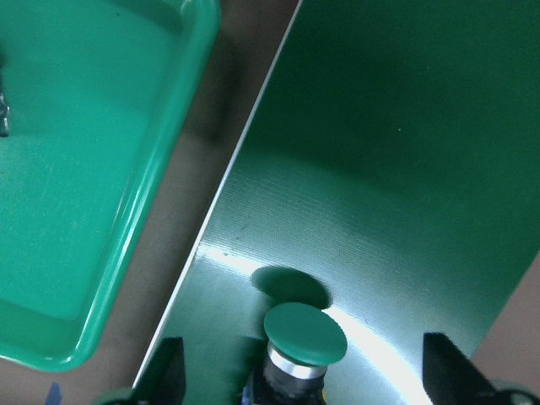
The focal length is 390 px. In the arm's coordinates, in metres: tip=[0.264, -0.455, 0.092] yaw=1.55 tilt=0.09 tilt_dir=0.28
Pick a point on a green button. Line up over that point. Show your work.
Green button: pixel (300, 331)
Spot straight below the gripper: (298, 332)
Error right in the image: about 0.001 m
Error up in the image: about -0.001 m
Image right, in the arm's axes = (cos(yaw), sin(yaw)) = (cos(1.55), sin(1.55)) = (0.021, 1.000)
Image up, in the arm's axes = (-sin(yaw), cos(yaw)) = (-1.000, 0.021)
Move = error right * image right + error up * image up = 0.001 * (0.021, 1.000) + (-0.001) * (-1.000, 0.021) = (0.001, 0.001) m
New position = tip + move = (0.264, -0.455) + (0.001, 0.001) = (0.265, -0.454) m
Distance to move = sqrt(0.001^2 + 0.001^2) = 0.001 m
Lined up to begin with (within 0.02 m)? 0.001 < 0.02, so yes
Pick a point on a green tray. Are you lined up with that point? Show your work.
Green tray: pixel (102, 73)
Spot straight below the gripper: (298, 332)
Error right in the image: about -0.102 m
Error up in the image: about 0.118 m
Image right, in the arm's axes = (cos(yaw), sin(yaw)) = (cos(1.55), sin(1.55)) = (0.021, 1.000)
Image up, in the arm's axes = (-sin(yaw), cos(yaw)) = (-1.000, 0.021)
Move = error right * image right + error up * image up = -0.102 * (0.021, 1.000) + 0.118 * (-1.000, 0.021) = (-0.120, -0.100) m
New position = tip + move = (0.264, -0.455) + (-0.120, -0.100) = (0.144, -0.555) m
Distance to move = sqrt((-0.120)^2 + (-0.100)^2) = 0.156 m
Lined up (within 0.02 m)? 0.156 >= 0.02, so no
